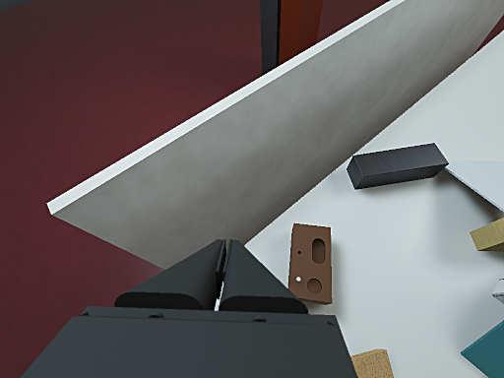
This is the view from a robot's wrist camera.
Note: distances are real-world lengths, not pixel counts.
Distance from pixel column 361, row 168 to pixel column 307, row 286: 234 millimeters
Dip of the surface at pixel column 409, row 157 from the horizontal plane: 0°
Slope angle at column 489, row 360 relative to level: 39°
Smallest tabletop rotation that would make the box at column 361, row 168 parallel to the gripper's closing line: 10°
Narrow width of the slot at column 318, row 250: 20 millimeters
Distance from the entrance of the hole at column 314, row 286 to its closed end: 7 millimeters
